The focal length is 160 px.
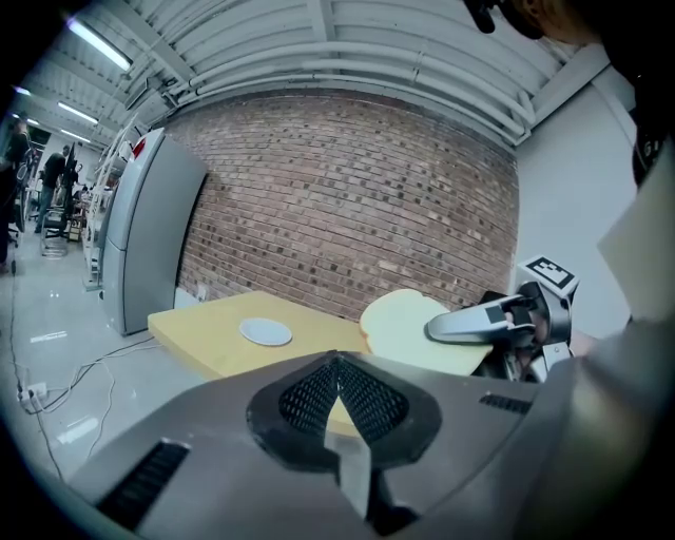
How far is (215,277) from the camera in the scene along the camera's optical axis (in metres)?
1.122

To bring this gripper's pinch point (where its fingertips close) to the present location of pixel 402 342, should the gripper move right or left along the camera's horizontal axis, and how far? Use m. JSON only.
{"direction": "right", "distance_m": 0.058}

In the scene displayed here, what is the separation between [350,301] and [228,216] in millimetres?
1160

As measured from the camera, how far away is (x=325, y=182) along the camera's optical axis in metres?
1.025

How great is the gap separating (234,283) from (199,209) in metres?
0.814

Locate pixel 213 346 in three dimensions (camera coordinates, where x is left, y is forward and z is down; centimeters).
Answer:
(28.9, 29.6, 17.8)

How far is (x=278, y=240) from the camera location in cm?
106.0

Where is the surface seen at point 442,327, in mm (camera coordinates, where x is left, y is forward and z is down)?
(-102, 134, 55)

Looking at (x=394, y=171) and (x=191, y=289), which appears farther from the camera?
(x=191, y=289)

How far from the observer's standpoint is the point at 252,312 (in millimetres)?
565

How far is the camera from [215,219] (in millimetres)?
1121

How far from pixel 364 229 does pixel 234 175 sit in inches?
46.72

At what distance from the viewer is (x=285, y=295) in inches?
41.72

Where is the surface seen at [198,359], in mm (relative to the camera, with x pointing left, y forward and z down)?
(280, 236, 179)

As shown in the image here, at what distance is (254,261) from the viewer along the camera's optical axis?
3.544 feet

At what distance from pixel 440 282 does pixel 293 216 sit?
3.585 ft

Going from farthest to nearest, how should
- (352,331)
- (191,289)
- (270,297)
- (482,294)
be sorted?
(191,289)
(482,294)
(270,297)
(352,331)

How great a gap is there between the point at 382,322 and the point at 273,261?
3.376 feet

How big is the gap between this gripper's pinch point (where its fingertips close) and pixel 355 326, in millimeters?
717

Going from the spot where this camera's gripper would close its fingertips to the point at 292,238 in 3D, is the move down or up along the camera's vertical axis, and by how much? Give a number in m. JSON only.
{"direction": "up", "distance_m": 0.270}

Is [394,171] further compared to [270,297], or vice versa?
[394,171]

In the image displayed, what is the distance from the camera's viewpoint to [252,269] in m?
1.083

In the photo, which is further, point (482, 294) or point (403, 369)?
point (482, 294)

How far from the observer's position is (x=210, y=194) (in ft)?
3.707

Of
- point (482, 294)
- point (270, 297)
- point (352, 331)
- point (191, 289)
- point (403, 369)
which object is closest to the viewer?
point (403, 369)

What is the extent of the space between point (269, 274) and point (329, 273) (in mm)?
428

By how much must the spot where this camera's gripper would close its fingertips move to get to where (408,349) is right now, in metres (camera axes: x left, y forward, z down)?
(-0.063, 0.032, 0.025)
